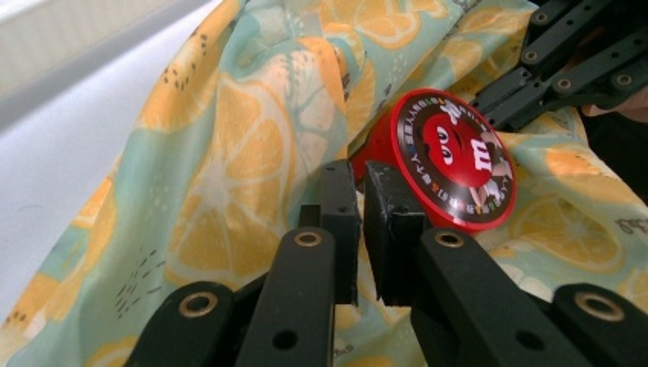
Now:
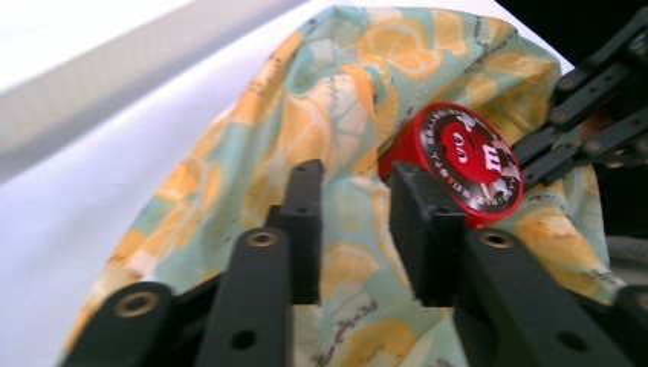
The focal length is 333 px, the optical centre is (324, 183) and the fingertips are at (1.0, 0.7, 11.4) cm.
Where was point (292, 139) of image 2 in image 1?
[235, 141]
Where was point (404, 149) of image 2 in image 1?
[378, 148]
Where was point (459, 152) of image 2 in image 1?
[443, 151]
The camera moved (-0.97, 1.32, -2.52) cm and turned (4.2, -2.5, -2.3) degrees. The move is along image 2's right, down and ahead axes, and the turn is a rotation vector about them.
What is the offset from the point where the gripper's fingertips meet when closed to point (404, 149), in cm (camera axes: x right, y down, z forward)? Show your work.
In image 1: (378, 148)
Lens distortion: small
With the camera's turn undone = (378, 148) rotated by (-4.2, 2.5, 2.3) degrees = (394, 175)
Parallax in y = 175 - 149 = 26 px
Pixels from centre = 175 - 183 = -8 px
Depth = (focal length * move down - pixels from centre * move ahead) / parallax = (333 * 1.32 - (-8) * (-2.52)) / 26 = (439.56 - 20.16) / 26 = 419.4 / 26 = 16.1 cm
Right of the camera = (x - centre x) * depth / focal length = (404 - 324) * 16.1 / 333 = 3.9 cm
Down from the camera = (y - centre y) * depth / focal length = (149 - 183) * 16.1 / 333 = -1.6 cm
From the fingertips = (right, down, depth) - fingertips = (3.9, -1.6, 16.1) - (1.0, 0.7, 11.4) = (2.9, -2.3, 4.7) cm
If I closed now, would that point be between the fingertips? no
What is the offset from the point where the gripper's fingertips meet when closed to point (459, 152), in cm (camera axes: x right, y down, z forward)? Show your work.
In image 1: (443, 151)
Lens distortion: small
With the camera's turn undone = (443, 151) rotated by (-4.2, 2.5, 2.3) degrees = (460, 180)
Parallax in y = 180 - 152 = 28 px
Pixels from centre = 180 - 183 = -3 px
Depth = (focal length * move down - pixels from centre * move ahead) / parallax = (333 * 1.32 - (-3) * (-2.52)) / 28 = (439.56 - 7.56) / 28 = 432 / 28 = 15.4 cm
Right of the camera = (x - centre x) * depth / focal length = (459 - 324) * 15.4 / 333 = 6.2 cm
Down from the camera = (y - centre y) * depth / focal length = (152 - 183) * 15.4 / 333 = -1.4 cm
From the fingertips = (right, down, depth) - fingertips = (6.2, -1.4, 15.4) - (1.0, 0.7, 11.4) = (5.2, -2.1, 4.0) cm
If I closed now, would that point be between the fingertips? no
